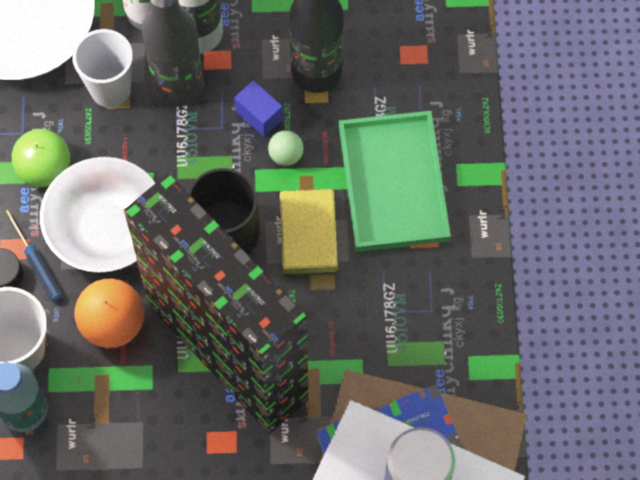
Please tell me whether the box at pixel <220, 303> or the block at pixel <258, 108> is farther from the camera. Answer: block
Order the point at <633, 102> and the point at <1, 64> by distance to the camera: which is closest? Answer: point at <1, 64>
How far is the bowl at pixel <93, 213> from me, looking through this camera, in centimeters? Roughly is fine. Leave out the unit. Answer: 206
